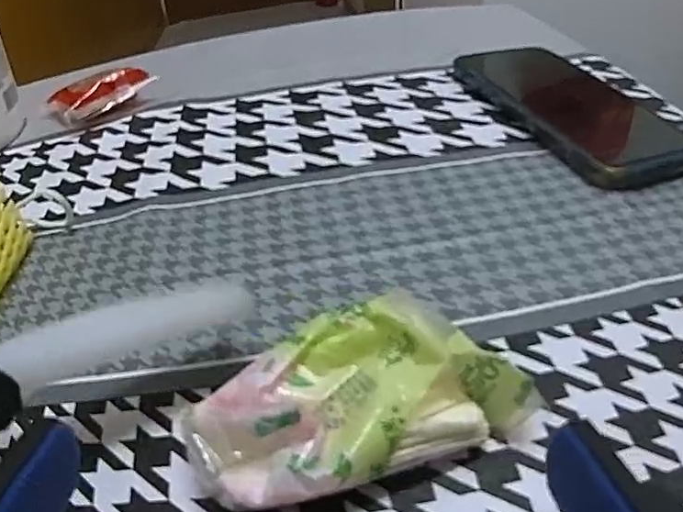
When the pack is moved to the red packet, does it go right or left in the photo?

left

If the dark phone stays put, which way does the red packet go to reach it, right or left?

right

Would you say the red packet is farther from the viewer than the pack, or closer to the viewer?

farther

